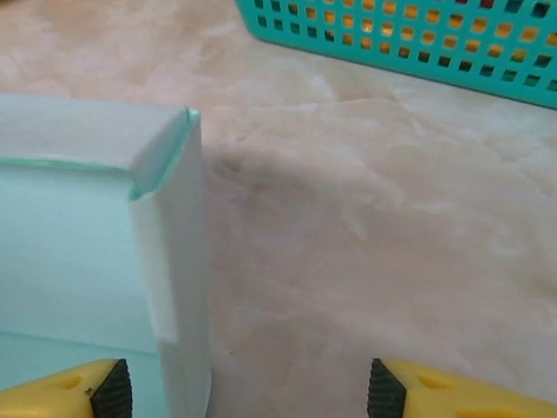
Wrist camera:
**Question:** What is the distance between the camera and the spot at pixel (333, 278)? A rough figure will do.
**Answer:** about 19 cm

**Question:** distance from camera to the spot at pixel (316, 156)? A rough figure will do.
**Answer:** about 23 cm

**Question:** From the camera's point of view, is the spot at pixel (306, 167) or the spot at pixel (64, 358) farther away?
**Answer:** the spot at pixel (306, 167)

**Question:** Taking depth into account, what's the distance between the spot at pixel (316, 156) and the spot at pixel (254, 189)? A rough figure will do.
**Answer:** about 4 cm

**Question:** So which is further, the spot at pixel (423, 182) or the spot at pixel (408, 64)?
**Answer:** the spot at pixel (408, 64)

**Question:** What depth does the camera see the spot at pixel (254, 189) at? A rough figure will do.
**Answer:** about 22 cm

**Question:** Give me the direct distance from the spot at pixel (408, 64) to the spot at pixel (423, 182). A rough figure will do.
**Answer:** about 8 cm

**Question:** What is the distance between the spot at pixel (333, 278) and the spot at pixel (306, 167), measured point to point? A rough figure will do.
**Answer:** about 6 cm

